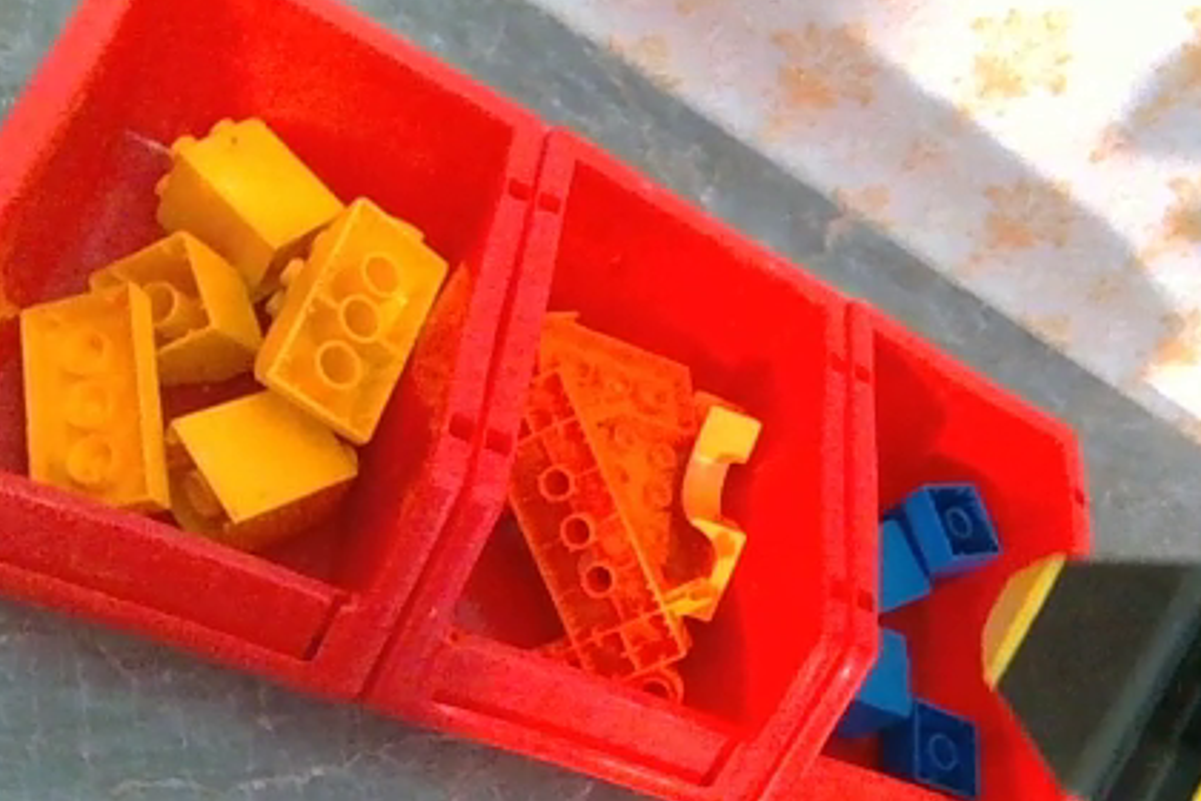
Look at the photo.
Query: In the camera image, is it false that the blue block located at <933, 748> isn't on the orange lego located at <353, 304>'s left?
Result: No
Query: From the viewpoint of someone facing the lens, which side is the blue block located at <933, 748> on when compared to the orange lego located at <353, 304>, right or left?
Result: Left
